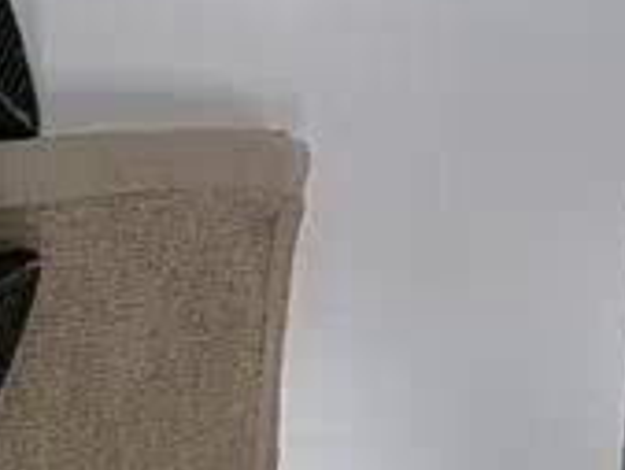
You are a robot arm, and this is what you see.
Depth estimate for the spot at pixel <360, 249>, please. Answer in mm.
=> 274 mm.
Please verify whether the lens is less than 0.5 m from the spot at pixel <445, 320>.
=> Yes.
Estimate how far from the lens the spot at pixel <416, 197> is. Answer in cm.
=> 28.5 cm.
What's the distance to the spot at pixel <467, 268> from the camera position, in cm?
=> 30.9 cm.
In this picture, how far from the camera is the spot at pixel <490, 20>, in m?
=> 0.288 m.
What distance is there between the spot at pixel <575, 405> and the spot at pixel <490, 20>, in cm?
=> 18.6 cm.
